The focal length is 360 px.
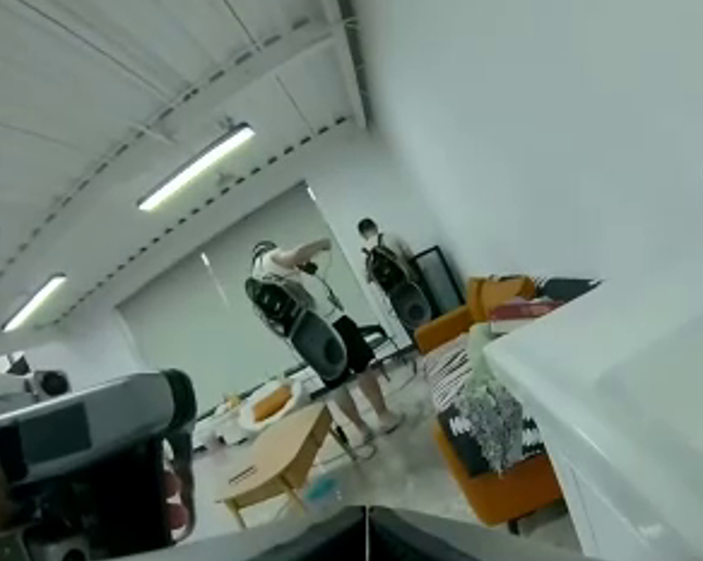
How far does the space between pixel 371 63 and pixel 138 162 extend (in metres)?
1.969

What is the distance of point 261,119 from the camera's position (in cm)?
337.9

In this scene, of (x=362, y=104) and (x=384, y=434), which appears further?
(x=362, y=104)

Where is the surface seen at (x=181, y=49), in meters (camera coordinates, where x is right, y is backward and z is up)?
(-1.100, -2.111, 1.515)

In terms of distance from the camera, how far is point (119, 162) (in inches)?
105.05

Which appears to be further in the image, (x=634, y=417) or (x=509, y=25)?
(x=509, y=25)

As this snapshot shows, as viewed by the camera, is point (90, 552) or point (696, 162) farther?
point (696, 162)

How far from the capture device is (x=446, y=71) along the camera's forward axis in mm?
1447

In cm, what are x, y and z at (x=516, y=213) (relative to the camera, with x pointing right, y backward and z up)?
(71.2, -149.8, 30.7)

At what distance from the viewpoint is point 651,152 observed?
0.585 meters

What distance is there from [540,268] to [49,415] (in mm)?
1688

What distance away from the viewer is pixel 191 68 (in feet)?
7.620

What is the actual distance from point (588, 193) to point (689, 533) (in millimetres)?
987

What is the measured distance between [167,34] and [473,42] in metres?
1.872

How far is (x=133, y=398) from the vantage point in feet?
0.441

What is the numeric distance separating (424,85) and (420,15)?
0.490m

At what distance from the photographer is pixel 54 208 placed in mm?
2729

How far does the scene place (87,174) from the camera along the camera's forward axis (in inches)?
105.29

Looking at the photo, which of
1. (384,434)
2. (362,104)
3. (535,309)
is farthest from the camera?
(362,104)

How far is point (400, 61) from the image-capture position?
6.534 ft

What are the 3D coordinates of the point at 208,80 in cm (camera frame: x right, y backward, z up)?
(-106.7, -252.4, 150.3)

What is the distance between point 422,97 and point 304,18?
118.5 centimetres

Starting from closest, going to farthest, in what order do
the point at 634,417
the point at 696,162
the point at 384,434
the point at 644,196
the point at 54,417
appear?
the point at 54,417 < the point at 634,417 < the point at 696,162 < the point at 644,196 < the point at 384,434
